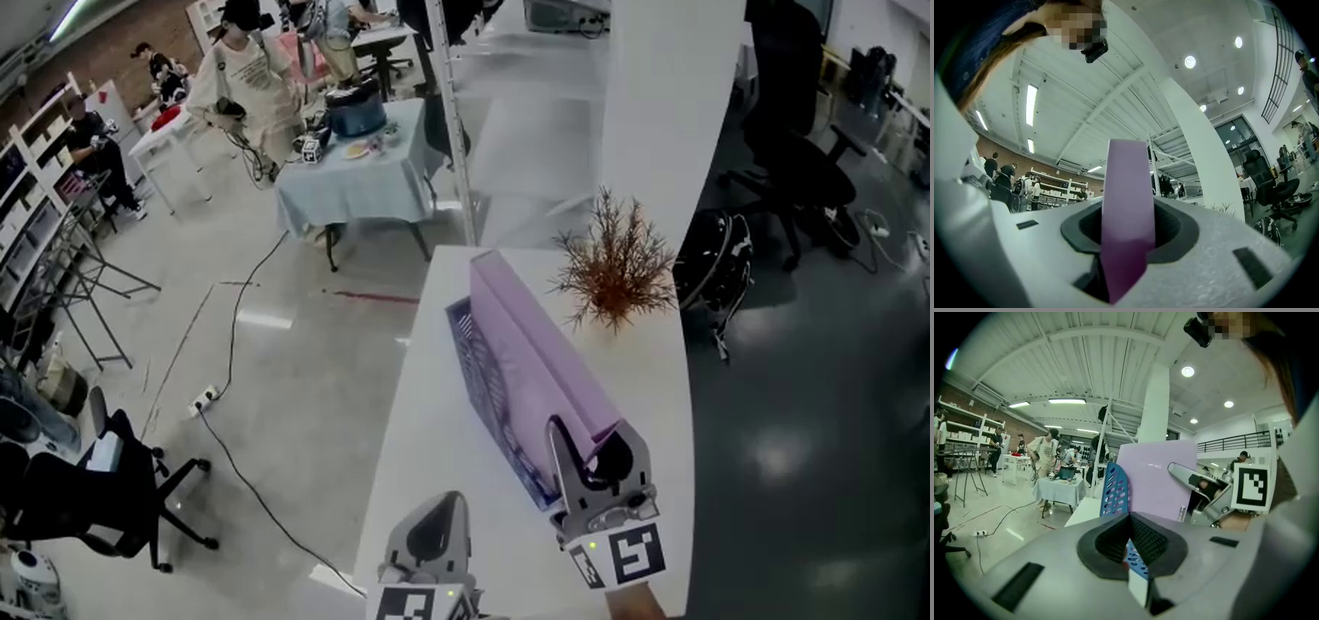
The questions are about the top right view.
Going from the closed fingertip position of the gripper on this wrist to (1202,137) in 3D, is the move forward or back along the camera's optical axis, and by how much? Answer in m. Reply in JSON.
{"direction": "forward", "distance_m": 0.494}

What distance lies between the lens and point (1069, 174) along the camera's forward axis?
14.721ft

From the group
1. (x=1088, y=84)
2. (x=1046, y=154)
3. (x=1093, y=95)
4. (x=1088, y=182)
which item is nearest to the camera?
(x=1088, y=84)

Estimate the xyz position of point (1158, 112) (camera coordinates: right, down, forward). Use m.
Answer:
(0.757, -0.949, 2.035)

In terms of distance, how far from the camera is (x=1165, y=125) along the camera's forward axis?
2430mm

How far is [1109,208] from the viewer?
65 mm

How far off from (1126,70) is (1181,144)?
1584 millimetres

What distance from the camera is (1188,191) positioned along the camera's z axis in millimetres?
1167

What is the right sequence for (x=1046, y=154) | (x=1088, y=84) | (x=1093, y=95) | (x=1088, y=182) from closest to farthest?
(x=1088, y=84)
(x=1093, y=95)
(x=1046, y=154)
(x=1088, y=182)

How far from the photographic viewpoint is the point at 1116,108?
1.936m

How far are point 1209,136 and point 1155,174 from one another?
0.662 meters

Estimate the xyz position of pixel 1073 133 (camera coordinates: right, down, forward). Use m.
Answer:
(-1.712, -0.569, 2.584)

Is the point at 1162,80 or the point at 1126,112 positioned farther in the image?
the point at 1126,112

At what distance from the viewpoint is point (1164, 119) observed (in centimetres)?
221.6

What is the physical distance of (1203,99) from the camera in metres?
4.168

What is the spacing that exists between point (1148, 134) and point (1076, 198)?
16.471ft

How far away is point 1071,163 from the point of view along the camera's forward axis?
14.324 feet

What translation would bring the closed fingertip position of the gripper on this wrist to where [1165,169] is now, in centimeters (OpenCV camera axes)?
(50.3, 18.5, 101.8)

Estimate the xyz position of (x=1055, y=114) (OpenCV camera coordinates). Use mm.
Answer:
(-1869, -957, 1904)

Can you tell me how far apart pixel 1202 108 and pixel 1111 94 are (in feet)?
18.226

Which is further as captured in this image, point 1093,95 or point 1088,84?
point 1093,95

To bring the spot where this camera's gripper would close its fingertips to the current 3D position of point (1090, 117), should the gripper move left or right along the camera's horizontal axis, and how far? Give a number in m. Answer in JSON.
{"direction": "left", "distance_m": 0.837}

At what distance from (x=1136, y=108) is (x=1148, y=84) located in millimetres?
603

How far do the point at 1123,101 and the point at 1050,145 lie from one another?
11.234 ft

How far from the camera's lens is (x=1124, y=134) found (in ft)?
8.979

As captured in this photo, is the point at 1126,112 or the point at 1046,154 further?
the point at 1046,154

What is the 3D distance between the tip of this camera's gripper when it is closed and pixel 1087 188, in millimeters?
5540
